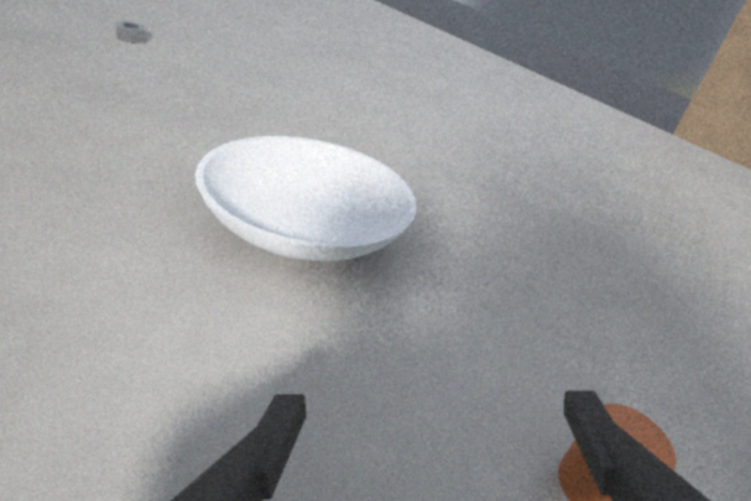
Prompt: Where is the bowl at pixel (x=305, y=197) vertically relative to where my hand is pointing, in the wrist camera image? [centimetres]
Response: 3 cm up

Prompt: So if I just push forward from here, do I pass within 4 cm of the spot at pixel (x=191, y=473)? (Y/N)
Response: N

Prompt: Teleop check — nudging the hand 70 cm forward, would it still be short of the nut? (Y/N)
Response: N

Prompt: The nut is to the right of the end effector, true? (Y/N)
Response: N

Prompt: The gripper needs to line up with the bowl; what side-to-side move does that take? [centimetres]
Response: 7 cm to the left

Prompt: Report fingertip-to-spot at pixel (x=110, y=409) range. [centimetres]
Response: roughly 10 cm

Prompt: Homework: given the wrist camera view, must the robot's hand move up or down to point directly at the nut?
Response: up

